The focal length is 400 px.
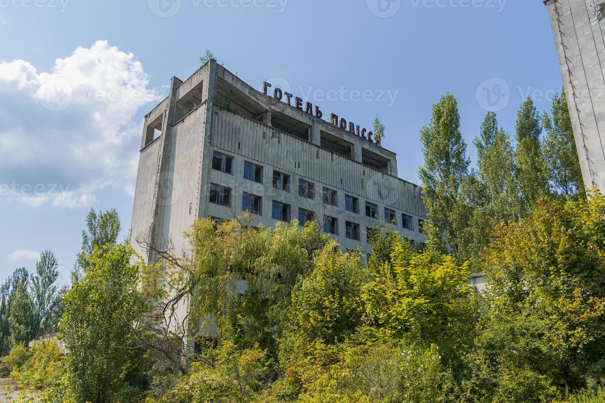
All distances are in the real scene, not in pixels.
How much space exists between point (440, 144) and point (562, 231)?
18.9 m

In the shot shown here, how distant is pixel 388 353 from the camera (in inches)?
514

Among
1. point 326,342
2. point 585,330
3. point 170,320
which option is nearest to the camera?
point 585,330

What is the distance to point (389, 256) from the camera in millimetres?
24578

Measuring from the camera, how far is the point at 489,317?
15352mm

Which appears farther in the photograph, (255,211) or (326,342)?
(255,211)

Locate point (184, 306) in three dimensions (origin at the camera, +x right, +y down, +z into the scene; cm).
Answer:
(-775, 694, 2628)

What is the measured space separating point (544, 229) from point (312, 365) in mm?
10017

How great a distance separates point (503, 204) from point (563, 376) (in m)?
16.5

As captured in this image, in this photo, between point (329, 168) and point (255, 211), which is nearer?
point (255, 211)

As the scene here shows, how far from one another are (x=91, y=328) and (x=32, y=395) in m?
15.3

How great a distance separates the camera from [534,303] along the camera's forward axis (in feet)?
47.0

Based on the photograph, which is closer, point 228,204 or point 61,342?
point 61,342

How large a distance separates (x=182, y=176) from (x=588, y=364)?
27.1 meters

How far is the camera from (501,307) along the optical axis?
52.0ft

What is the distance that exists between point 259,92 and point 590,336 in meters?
30.3

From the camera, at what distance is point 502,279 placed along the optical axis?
1619 cm

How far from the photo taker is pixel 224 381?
577 inches

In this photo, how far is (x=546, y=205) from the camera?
15.3 metres

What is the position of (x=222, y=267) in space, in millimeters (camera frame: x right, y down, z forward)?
(-4299, 3569, 21469)

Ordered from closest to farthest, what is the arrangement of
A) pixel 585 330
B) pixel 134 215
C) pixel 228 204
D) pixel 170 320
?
pixel 585 330
pixel 170 320
pixel 228 204
pixel 134 215

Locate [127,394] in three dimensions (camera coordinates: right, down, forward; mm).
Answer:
(-8548, 9432, 19516)

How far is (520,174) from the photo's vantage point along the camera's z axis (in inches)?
1104
